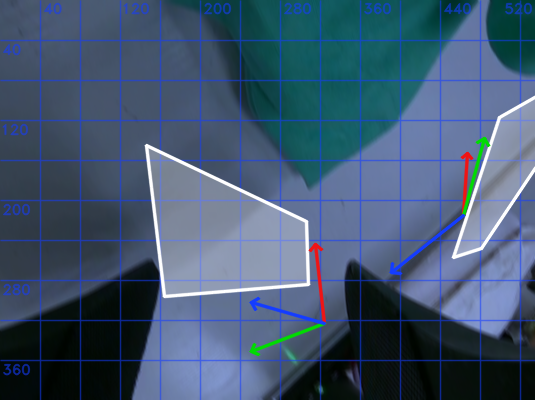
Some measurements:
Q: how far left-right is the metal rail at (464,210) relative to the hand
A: 8.4 in right
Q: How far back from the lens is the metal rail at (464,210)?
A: 16.1 in
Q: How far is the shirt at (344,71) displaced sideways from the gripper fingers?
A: 1.4 in right
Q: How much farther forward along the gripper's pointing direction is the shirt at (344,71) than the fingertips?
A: 2.0 in
